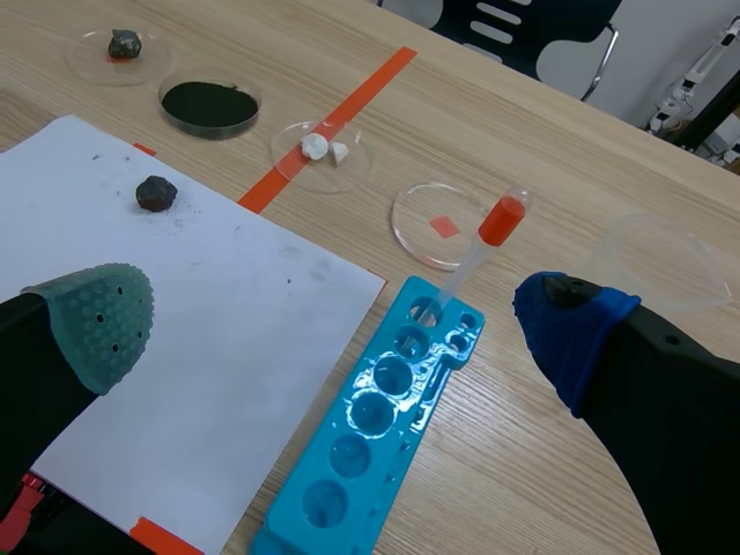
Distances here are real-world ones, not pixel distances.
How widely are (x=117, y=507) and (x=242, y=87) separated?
37.0 cm

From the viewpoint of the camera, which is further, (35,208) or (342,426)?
(35,208)

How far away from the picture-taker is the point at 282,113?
43.4cm

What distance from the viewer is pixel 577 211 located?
44.4cm

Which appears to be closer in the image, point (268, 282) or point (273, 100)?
point (268, 282)

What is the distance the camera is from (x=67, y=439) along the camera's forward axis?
247 millimetres

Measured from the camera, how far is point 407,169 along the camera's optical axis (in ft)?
1.400

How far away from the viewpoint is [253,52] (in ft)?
1.572

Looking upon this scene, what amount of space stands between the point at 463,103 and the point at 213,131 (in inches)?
10.75

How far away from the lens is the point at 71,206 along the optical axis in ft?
1.071

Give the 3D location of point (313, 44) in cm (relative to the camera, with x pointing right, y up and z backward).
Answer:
(-7.2, 26.2, -51.1)

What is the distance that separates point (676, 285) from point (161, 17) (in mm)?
584

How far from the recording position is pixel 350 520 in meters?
0.188

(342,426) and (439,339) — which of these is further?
(439,339)

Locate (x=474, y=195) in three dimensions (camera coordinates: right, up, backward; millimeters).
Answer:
(91, 74, -425)

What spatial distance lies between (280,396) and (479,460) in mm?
134

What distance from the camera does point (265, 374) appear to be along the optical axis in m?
0.290

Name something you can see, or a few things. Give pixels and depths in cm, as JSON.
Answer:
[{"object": "blue rack", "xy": [382, 405], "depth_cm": 22.1}]
